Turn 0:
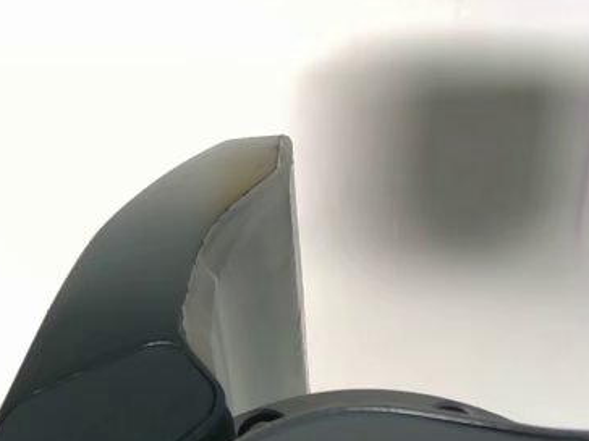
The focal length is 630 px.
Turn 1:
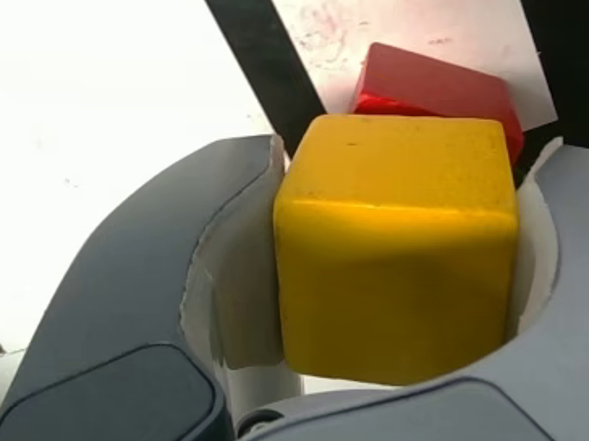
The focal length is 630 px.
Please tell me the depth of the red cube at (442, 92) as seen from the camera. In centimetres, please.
approx. 16.0 centimeters
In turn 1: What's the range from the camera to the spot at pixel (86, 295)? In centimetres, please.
approx. 8.3 centimeters
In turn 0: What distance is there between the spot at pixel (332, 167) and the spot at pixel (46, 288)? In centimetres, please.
approx. 15.9 centimeters
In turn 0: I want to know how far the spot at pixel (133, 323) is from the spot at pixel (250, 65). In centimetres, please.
approx. 19.5 centimeters
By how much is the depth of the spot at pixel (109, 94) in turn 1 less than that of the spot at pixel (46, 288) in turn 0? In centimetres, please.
11.6 centimeters
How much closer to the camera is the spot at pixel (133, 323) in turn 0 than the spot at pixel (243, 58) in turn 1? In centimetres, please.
11.0 centimeters
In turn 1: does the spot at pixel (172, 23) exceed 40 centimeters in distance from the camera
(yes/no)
no
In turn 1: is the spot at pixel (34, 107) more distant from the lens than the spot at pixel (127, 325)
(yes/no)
yes
